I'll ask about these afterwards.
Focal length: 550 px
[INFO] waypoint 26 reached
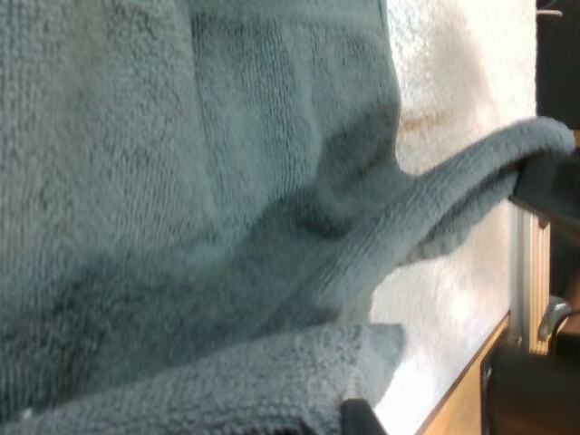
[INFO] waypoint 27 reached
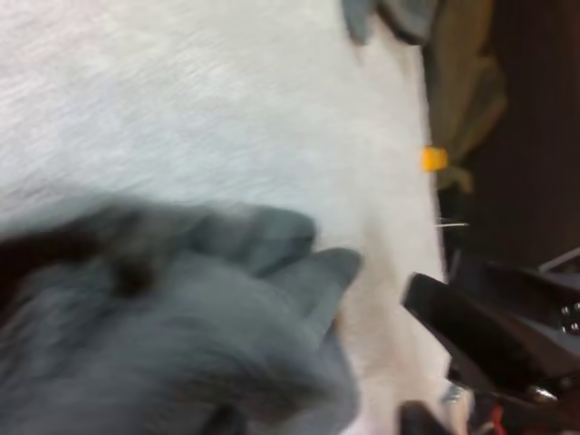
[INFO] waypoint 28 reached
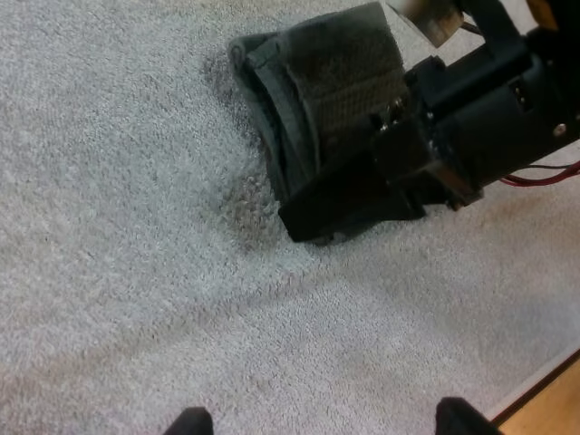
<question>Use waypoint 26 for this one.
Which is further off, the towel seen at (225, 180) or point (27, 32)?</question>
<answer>The towel seen at (225, 180)</answer>
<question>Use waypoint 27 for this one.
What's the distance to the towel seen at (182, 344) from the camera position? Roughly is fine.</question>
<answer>23 centimetres</answer>
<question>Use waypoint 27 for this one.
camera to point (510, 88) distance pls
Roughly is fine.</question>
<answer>109 centimetres</answer>
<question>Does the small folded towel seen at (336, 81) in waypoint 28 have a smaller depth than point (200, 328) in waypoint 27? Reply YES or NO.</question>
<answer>NO</answer>
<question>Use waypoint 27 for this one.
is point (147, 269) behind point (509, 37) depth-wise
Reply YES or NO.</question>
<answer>NO</answer>
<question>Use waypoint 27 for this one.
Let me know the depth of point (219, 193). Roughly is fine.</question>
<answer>28 centimetres</answer>
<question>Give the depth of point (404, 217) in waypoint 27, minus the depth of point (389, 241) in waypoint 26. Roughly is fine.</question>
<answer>37 centimetres</answer>
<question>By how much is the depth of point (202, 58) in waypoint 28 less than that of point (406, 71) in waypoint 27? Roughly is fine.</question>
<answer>22 centimetres</answer>
